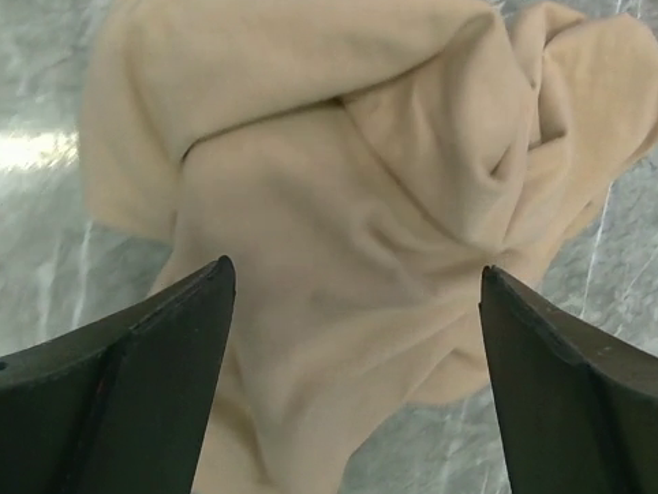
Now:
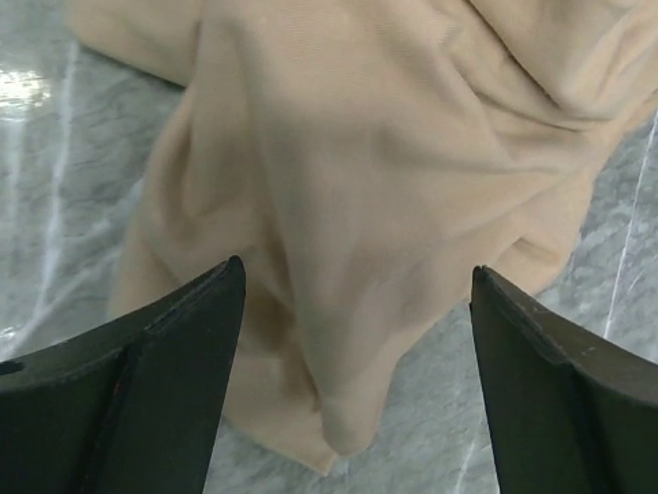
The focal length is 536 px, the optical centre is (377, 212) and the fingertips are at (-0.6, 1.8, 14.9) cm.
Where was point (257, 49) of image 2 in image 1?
[218, 229]
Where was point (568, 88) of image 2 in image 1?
[472, 238]
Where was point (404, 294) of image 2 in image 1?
[352, 399]
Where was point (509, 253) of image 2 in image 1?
[446, 360]
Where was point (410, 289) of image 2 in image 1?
[357, 396]
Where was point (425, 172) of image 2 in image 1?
[359, 309]
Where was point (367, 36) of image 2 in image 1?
[305, 215]
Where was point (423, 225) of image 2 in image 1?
[364, 349]
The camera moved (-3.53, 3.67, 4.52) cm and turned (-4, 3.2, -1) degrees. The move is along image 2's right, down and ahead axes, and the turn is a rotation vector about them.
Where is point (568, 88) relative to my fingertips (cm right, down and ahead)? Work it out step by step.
In image 1: (472, 238)
Lens distortion: small
Corrected for the turn = (472, 238) rotated by (4, -3.2, 1) degrees = (441, 202)
Parallax in x = 441 - 568 = -127 px
Pixels from centre = 441 - 377 = 64 px
Depth = (focal length * move right - pixels from centre * move ahead) / parallax = (536 * (-3.53) - 64 * 4.52) / (-127) = (-1892.08 - 289.28) / (-127) = -2181.36 / (-127) = 17.2 cm
Right of the camera = (x - centre x) * depth / focal length = (568 - 377) * 17.2 / 536 = 6.1 cm
Down from the camera = (y - centre y) * depth / focal length = (88 - 212) * 17.2 / 536 = -4.0 cm
From the fingertips = (right, down, depth) - fingertips = (6.1, -4.0, 17.2) - (-0.6, 1.8, 14.9) = (6.7, -5.8, 2.3) cm
If I closed now, would that point be between the fingertips? no
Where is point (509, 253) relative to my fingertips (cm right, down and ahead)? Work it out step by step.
In image 1: (446, 360)
Lens distortion: small
Corrected for the turn = (446, 360) rotated by (4, -3.2, 1) degrees = (413, 321)
Parallax in x = 413 - 509 = -96 px
Pixels from centre = 413 - 377 = 36 px
Depth = (focal length * move right - pixels from centre * move ahead) / parallax = (536 * (-3.53) - 36 * 4.52) / (-96) = (-1892.08 - 162.72) / (-96) = -2054.8 / (-96) = 21.4 cm
Right of the camera = (x - centre x) * depth / focal length = (509 - 377) * 21.4 / 536 = 5.3 cm
Down from the camera = (y - centre y) * depth / focal length = (253 - 212) * 21.4 / 536 = 1.6 cm
From the fingertips = (right, down, depth) - fingertips = (5.3, 1.6, 21.4) - (-0.6, 1.8, 14.9) = (5.9, -0.2, 6.5) cm
If I closed now, would that point be between the fingertips? no
